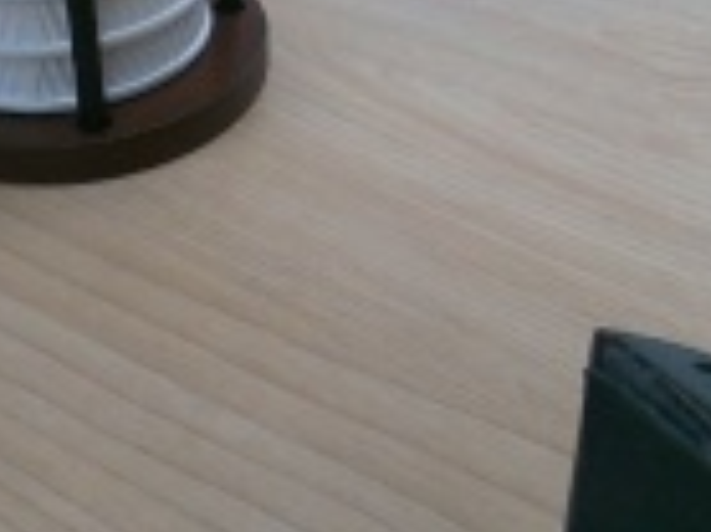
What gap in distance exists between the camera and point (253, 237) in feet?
0.82

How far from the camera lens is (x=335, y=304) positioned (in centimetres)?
23.4

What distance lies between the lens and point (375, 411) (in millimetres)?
212

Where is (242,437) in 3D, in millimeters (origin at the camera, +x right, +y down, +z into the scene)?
(-21, 32, 205)

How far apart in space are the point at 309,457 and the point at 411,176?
90mm

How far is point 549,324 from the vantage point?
233 mm

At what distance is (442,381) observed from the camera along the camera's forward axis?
0.720 ft

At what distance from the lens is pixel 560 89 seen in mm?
301

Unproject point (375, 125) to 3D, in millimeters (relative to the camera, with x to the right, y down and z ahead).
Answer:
(4, -35, 286)

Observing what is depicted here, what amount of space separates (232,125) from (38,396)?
9.7 cm

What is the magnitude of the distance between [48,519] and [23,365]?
0.04m

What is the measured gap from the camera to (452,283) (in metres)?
0.24

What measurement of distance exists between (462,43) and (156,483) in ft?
0.56

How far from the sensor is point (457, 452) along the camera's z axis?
0.677 ft

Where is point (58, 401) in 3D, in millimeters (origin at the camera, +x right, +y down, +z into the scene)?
(-57, 26, 208)

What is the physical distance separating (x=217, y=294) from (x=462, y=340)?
51mm

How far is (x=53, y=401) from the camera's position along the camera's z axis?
20.8 centimetres
